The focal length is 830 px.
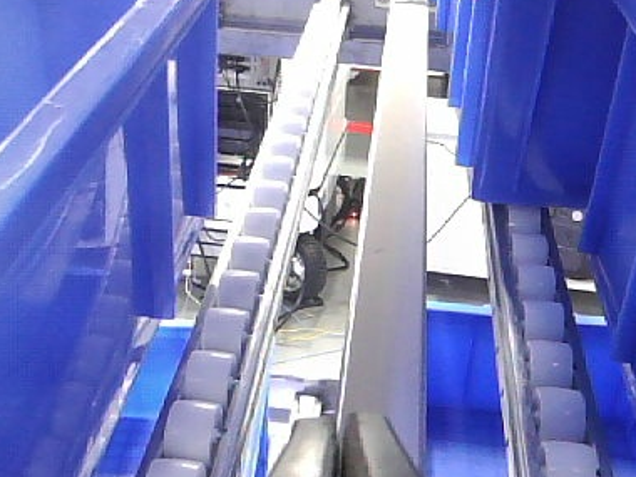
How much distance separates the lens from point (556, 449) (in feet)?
1.231

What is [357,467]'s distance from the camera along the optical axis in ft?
0.324

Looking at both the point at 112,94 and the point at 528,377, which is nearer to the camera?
the point at 112,94

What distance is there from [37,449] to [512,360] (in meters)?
0.258

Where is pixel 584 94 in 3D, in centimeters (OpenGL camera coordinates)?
(15.6, 8.4, -48.5)

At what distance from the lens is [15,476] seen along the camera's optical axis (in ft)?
0.846

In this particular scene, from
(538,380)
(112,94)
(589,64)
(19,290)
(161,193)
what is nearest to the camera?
(19,290)

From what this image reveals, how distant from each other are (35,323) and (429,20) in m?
0.660

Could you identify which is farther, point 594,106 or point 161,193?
point 594,106

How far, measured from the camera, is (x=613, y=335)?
1.328 feet

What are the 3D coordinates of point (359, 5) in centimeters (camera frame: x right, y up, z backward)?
(4.8, 26.7, -96.6)

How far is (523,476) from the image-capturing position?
14.83 inches

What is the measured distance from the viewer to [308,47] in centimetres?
82.9

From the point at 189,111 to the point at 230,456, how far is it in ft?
0.620

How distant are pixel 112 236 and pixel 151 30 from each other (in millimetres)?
84

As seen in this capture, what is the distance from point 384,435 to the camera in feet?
0.354

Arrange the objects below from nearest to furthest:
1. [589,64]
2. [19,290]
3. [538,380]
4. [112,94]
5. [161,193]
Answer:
[19,290] < [112,94] < [161,193] < [538,380] < [589,64]

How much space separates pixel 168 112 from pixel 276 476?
273 millimetres

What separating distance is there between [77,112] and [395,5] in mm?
654

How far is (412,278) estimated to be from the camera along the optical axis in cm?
44.0

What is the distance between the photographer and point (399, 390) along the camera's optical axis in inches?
14.36

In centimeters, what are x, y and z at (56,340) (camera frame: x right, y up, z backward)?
(-8.9, -3.5, -28.5)

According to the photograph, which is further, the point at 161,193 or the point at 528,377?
the point at 528,377
